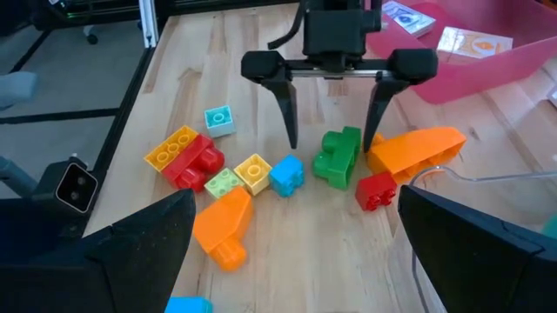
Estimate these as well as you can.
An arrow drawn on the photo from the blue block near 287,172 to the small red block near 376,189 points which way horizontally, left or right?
right
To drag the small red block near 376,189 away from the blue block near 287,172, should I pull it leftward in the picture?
no
